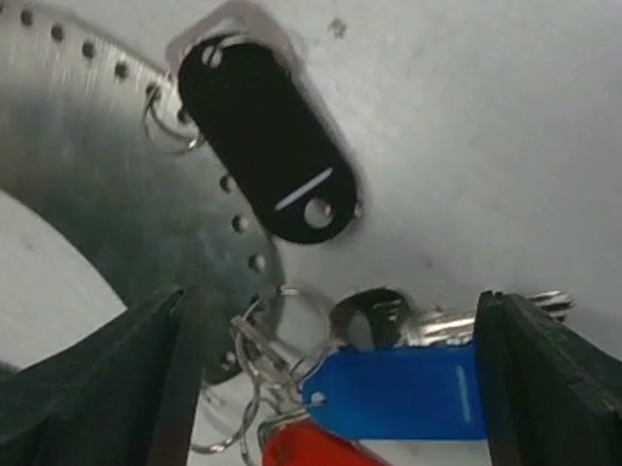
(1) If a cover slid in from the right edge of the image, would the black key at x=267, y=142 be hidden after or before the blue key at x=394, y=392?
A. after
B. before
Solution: A
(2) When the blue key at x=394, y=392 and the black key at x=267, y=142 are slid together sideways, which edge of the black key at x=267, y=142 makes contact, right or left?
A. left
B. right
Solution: B
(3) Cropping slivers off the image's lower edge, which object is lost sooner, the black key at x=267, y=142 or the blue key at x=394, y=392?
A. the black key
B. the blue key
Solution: B
